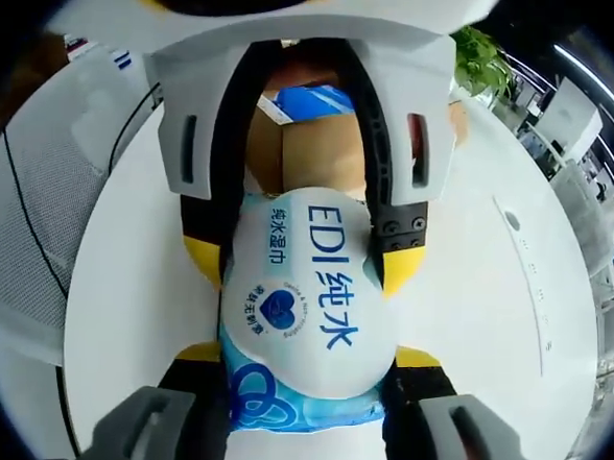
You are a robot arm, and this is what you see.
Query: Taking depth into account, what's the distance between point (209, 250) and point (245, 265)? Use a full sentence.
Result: The estimated distance from point (245, 265) to point (209, 250) is 0.8 inches.
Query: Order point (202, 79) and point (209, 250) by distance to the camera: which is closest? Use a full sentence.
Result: Measured from the camera, the closer of point (202, 79) and point (209, 250) is point (202, 79).
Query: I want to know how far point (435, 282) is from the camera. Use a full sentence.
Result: The z-distance from the camera to point (435, 282) is 6.7 inches.
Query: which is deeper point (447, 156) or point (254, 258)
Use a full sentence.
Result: Of point (447, 156) and point (254, 258), the one sitting further away is point (254, 258).
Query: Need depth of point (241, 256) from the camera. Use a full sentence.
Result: Point (241, 256) lies at roughly 3.7 inches from the camera.
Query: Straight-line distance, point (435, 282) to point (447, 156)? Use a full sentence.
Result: Between point (435, 282) and point (447, 156), the distance is 5.8 inches.
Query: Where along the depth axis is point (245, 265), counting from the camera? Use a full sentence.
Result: From the lens, point (245, 265) is about 3.6 inches away.
